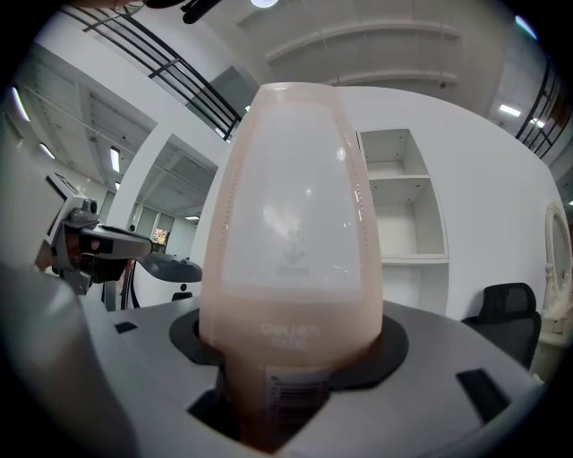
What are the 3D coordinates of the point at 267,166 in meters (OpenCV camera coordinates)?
(-0.013, -0.039, 0.082)

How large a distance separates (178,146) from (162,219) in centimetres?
534.5

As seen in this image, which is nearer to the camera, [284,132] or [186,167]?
[284,132]

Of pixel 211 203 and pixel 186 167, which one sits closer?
pixel 211 203

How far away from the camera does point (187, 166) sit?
1863 millimetres

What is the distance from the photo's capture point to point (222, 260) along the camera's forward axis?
0.07 metres

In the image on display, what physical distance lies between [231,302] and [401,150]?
37.76 inches

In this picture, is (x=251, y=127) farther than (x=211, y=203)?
No

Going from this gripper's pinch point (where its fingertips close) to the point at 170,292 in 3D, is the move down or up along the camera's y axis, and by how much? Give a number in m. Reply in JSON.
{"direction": "down", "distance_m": 0.368}

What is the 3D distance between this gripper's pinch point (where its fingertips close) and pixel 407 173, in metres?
0.88

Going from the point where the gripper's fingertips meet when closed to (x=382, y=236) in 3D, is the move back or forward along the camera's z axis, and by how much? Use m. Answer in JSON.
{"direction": "forward", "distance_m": 0.508}

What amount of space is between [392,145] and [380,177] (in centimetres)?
33.7

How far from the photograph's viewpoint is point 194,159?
66.57 inches

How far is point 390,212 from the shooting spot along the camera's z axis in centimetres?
62.1

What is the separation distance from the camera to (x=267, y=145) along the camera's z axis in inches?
3.41

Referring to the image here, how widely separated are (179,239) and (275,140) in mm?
6768

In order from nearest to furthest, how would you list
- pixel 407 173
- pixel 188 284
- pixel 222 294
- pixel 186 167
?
pixel 222 294 < pixel 407 173 < pixel 188 284 < pixel 186 167

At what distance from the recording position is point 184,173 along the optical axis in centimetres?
206.3

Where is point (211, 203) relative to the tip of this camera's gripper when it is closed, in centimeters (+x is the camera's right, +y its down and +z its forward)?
(-88.9, -33.2, 136.2)

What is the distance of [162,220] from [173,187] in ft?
11.77

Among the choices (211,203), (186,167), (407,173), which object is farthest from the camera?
(186,167)

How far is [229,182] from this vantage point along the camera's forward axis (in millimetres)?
81

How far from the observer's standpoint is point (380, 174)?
0.68 metres

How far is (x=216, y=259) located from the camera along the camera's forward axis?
0.07 meters

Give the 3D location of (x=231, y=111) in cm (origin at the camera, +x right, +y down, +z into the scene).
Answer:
(-109.5, -226.5, 205.6)

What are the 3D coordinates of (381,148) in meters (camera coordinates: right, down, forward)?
(0.525, -0.436, 0.603)

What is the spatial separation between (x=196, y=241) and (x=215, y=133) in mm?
1660
